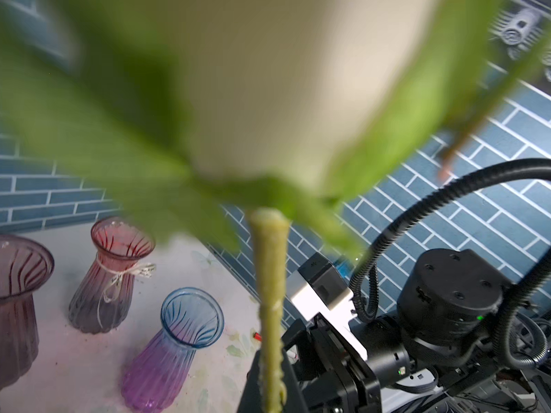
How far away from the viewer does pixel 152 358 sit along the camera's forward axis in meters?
0.363

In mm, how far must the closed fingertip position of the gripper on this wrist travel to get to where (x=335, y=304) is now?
97

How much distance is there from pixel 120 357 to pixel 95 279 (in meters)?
0.167

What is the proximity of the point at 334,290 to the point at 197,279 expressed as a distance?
62.7 cm

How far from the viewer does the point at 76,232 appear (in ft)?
1.960

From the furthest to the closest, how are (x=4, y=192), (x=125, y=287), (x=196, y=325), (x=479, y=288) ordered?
(x=4, y=192) > (x=125, y=287) > (x=196, y=325) > (x=479, y=288)

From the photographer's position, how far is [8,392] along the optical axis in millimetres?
319

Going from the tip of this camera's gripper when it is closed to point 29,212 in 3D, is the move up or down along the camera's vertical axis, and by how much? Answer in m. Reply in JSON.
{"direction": "up", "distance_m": 0.045}

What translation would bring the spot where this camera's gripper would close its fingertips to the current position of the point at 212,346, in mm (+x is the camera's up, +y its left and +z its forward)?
(-277, 158, 474)

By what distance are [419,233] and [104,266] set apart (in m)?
0.734

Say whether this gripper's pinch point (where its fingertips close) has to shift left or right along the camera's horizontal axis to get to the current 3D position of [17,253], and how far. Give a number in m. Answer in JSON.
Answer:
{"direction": "left", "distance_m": 0.342}

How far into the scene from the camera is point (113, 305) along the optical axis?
41.6cm

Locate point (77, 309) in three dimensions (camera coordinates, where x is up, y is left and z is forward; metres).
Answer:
(-0.183, 0.377, 0.416)

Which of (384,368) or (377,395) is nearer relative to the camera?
(377,395)

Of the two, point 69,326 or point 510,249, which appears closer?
point 69,326

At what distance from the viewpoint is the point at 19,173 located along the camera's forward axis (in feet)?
1.544

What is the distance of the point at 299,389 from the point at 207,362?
574 millimetres

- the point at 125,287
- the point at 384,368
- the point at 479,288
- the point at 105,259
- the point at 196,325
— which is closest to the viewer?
the point at 479,288

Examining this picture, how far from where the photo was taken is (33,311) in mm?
310

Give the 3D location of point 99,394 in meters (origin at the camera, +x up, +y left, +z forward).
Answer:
(-0.311, 0.313, 0.376)

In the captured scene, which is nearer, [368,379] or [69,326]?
[368,379]

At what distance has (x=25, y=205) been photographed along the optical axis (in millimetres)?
511

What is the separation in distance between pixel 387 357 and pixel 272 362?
0.177 meters

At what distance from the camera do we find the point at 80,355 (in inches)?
15.97

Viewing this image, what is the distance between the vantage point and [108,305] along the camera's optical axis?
41.1 centimetres

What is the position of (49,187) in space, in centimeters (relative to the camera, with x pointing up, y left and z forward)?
(4.1, 53.0, 53.1)

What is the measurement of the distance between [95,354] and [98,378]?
0.043m
